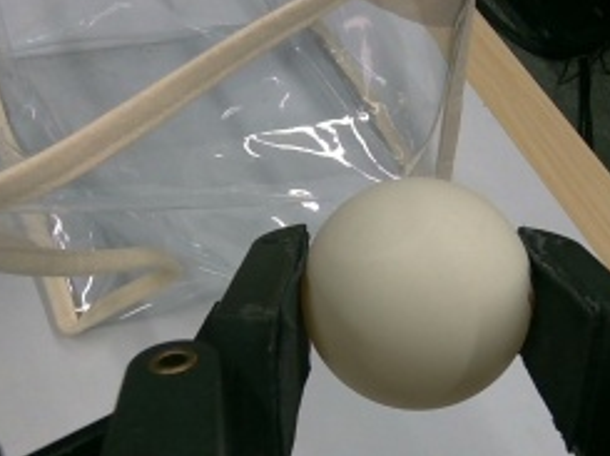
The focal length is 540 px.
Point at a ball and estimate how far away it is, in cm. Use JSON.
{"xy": [417, 290], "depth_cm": 8.1}
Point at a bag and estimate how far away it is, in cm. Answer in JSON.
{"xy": [128, 110], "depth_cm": 15.0}
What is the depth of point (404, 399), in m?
0.086
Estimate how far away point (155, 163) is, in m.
0.344
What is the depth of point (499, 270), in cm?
8.5
